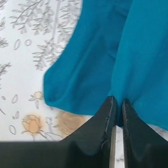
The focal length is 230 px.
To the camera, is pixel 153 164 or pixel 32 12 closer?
pixel 153 164

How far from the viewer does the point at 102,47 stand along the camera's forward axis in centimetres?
23.7

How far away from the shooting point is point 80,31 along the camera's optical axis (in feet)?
0.784

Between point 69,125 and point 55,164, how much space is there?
8.08 inches

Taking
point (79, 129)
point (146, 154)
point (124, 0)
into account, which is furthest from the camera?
point (124, 0)

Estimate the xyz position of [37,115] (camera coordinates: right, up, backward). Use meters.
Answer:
(-0.046, -0.031, -0.244)

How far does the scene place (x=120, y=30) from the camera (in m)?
0.233

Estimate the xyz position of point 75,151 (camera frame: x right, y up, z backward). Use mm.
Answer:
(-1, -12, -41)

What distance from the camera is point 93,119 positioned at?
105 millimetres

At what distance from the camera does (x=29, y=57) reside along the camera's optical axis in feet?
0.807

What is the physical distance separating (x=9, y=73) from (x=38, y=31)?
52 millimetres

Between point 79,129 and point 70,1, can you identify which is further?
point 70,1

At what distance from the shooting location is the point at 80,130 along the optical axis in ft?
0.305

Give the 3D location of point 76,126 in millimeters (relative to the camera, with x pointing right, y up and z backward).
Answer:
(-7, -43, -241)

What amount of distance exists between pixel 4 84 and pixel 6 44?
0.040 metres

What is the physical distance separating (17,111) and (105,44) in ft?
0.369

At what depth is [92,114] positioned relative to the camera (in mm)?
235

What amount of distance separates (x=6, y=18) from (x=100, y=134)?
20.2 cm

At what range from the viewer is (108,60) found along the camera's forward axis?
0.777 ft

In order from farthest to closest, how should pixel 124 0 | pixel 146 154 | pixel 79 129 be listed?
pixel 124 0, pixel 79 129, pixel 146 154

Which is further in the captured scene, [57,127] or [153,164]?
[57,127]

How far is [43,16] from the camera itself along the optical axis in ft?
0.808

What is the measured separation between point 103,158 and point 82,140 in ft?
0.037
